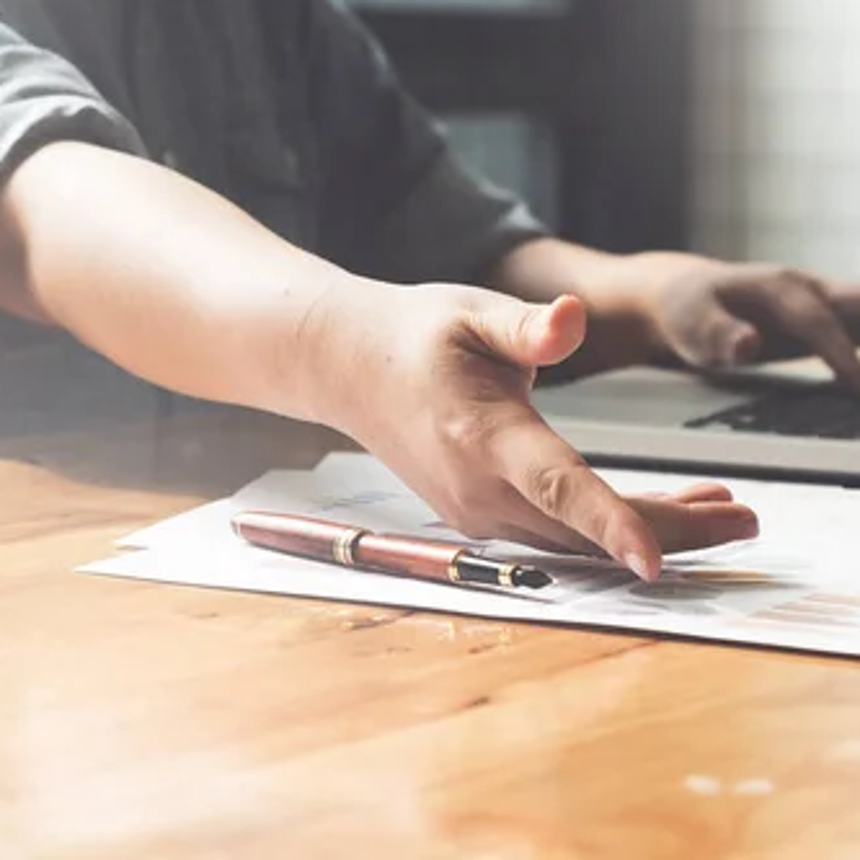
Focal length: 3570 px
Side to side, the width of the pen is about 1.2 cm.
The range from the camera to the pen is 116.5 cm.
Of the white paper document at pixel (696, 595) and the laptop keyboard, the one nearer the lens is the white paper document.
